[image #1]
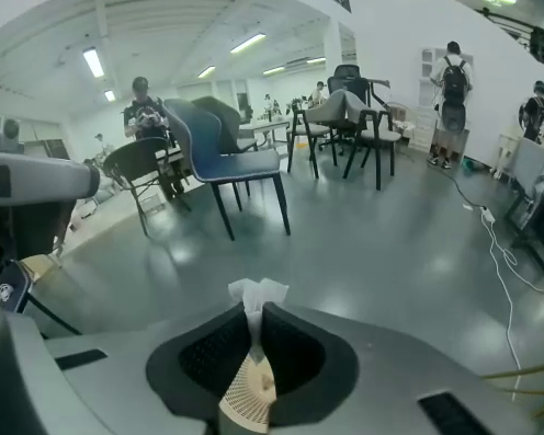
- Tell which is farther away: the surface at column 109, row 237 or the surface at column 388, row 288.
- The surface at column 109, row 237 is further away.
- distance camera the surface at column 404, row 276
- That's 70.3 cm.
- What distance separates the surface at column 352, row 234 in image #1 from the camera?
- 97.2 cm from the camera.
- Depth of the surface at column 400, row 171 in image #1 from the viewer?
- Roughly 170.2 cm from the viewpoint.
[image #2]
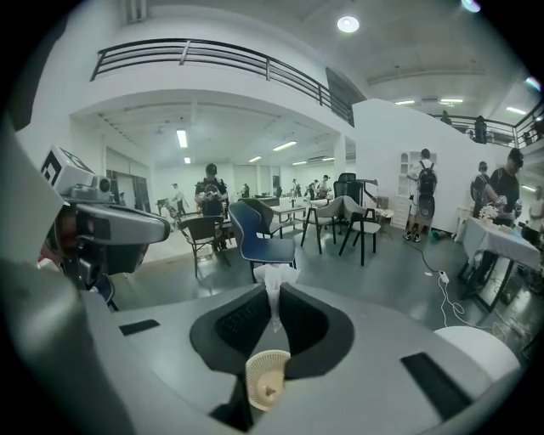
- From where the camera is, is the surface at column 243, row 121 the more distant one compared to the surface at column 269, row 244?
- yes
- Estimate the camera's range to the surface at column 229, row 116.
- The camera is 243.6 cm from the surface at column 229, row 116.
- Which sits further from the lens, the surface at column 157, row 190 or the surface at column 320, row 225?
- The surface at column 157, row 190 lies farther out.
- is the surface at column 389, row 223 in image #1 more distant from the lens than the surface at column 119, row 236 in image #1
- no
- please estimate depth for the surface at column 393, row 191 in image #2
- It's 276.7 cm away.
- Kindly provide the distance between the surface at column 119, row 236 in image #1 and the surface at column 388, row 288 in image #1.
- Looks like 207.8 cm.
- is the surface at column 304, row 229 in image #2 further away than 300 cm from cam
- no
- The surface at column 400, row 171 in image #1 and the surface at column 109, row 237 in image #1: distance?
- My estimate is 325.3 cm.
